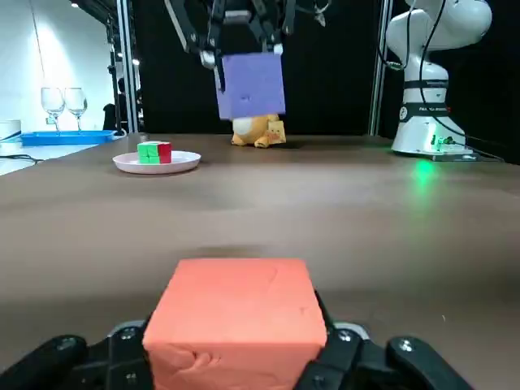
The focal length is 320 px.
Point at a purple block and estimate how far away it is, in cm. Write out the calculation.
Location: (253, 84)
Endpoints: (246, 53), (252, 116)
Size in pixels = √((252 − 246)² + (116 − 53)²) = 63 px
Real size ≈ 7.7 cm
Distance from the camera = focal length × real size / size in pixels = 320 × 7.7 / 63 = 39.1 cm
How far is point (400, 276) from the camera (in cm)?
26.0
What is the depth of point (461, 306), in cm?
22.1
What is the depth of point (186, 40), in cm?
40.0
